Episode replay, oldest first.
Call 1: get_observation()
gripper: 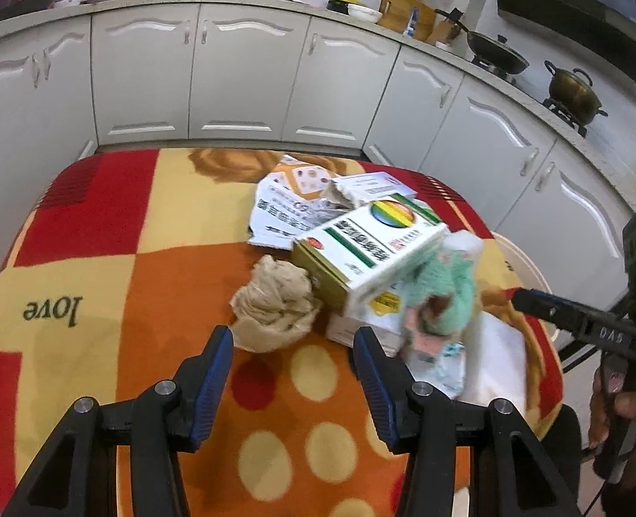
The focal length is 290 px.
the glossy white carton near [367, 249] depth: 16.9 cm
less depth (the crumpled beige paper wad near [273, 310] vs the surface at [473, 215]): The crumpled beige paper wad near [273, 310]
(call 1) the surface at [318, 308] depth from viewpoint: 17.3 cm
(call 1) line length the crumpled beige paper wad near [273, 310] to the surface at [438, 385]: 12.1 cm
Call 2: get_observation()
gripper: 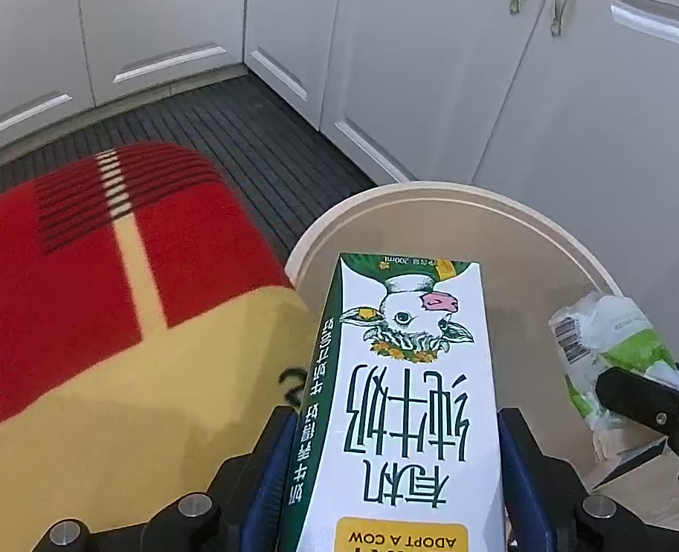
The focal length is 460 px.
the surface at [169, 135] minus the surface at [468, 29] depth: 51.5 cm
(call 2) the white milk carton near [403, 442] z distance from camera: 9.4 cm
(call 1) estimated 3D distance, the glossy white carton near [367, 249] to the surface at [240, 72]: 120.2 cm
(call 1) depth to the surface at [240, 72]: 101.3 cm
